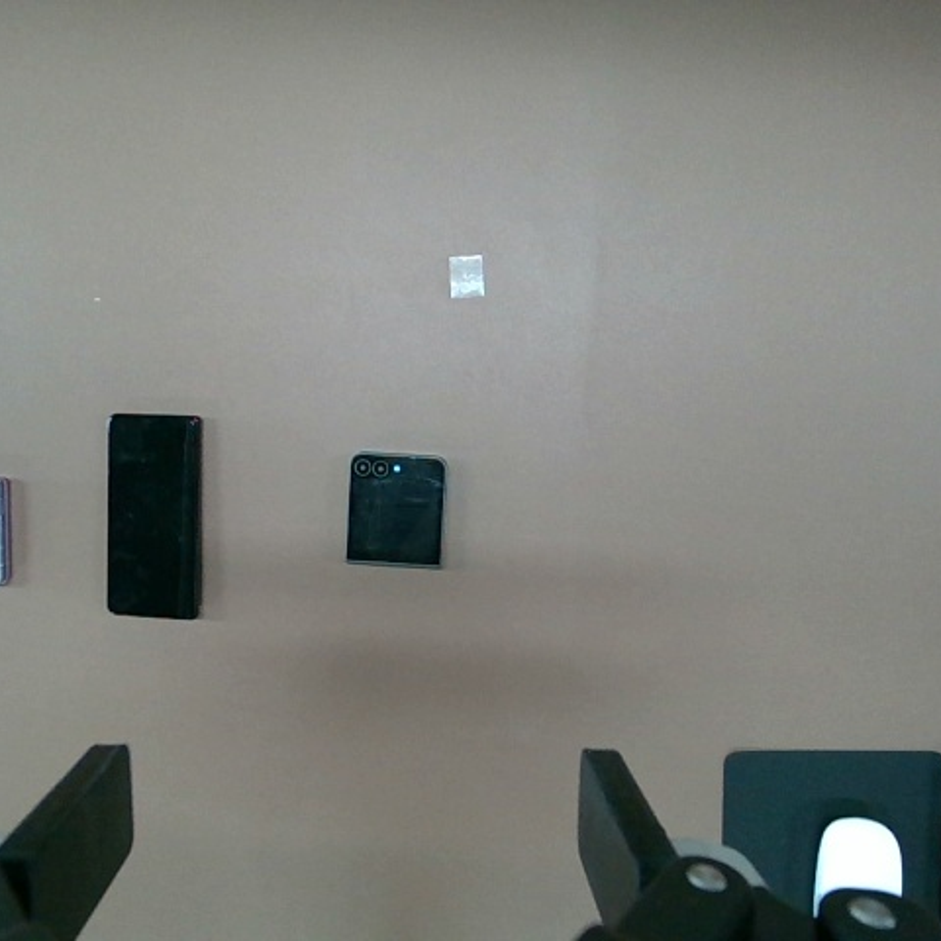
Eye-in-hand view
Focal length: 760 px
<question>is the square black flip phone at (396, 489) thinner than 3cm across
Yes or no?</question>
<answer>no</answer>
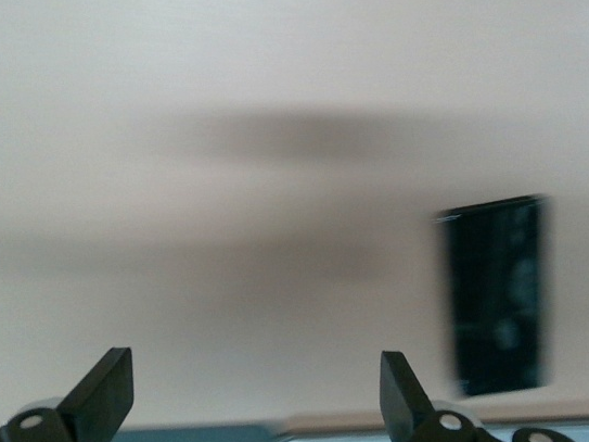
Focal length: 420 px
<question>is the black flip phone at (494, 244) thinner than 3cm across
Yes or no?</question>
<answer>no</answer>
